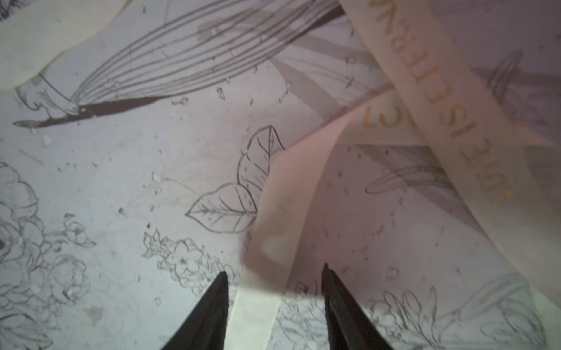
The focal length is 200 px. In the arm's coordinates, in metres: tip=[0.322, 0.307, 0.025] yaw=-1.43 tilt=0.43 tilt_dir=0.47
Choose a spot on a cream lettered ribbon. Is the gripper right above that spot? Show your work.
Cream lettered ribbon: at (466, 129)
Where the gripper would land: (276, 267)
Error right in the picture ≈ 0.088 m
Error up in the picture ≈ 0.068 m
Picture right, in the arm's axes = (cos(yaw), sin(yaw)) = (cos(-1.43), sin(-1.43)) = (0.140, -0.990)
Picture up, in the arm's axes = (-sin(yaw), cos(yaw)) = (0.990, 0.140)
Move = error right * picture right + error up * picture up = 0.088 * (0.140, -0.990) + 0.068 * (0.990, 0.140) = (0.080, -0.078) m
Goal = tip + move = (0.322, 0.307) + (0.080, -0.078) = (0.402, 0.229) m
Length of the move = sqrt(0.080^2 + (-0.078)^2) = 0.112 m
Lined up (within 0.02 m)? 0.112 >= 0.02, so no
